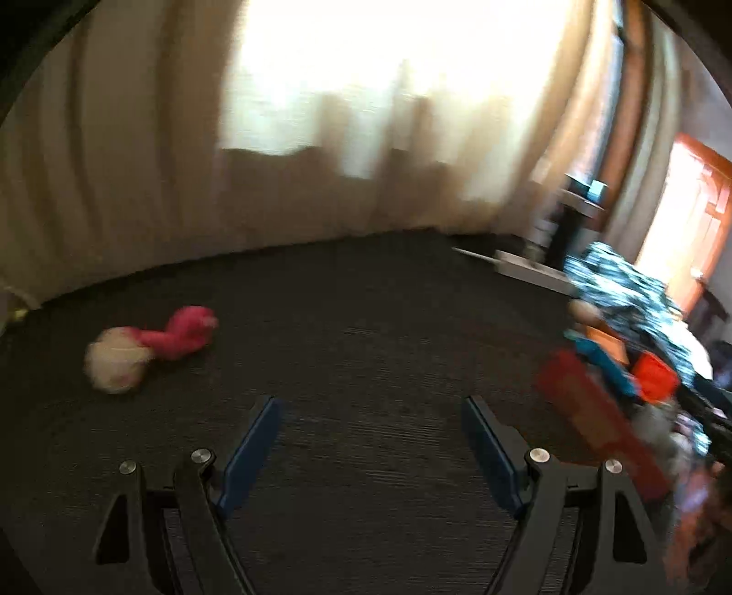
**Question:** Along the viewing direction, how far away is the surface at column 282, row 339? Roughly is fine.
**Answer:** Its depth is about 28 centimeters.

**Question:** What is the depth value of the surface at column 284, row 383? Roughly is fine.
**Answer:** It's roughly 24 centimeters from the lens.

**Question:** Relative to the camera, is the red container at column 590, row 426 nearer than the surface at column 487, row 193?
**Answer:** yep

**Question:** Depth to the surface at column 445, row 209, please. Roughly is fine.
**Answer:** The surface at column 445, row 209 sits about 48 centimeters away.

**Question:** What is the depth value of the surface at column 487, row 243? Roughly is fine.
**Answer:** It's roughly 56 centimeters from the lens.

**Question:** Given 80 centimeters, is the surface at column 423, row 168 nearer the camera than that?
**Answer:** yep

